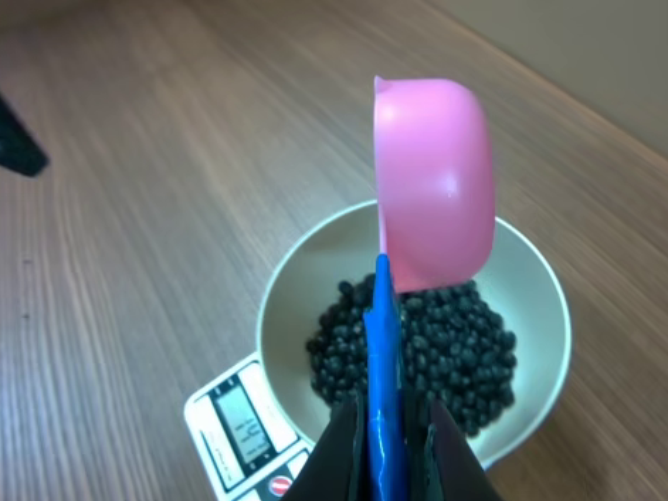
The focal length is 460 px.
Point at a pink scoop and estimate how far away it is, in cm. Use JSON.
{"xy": [431, 139], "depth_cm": 11.8}
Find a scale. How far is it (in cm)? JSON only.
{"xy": [251, 447], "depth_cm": 29.8}
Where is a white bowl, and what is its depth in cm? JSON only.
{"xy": [331, 257], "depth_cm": 30.3}
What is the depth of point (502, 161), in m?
0.45
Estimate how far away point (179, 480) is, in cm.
30.3
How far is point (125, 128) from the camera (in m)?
0.52
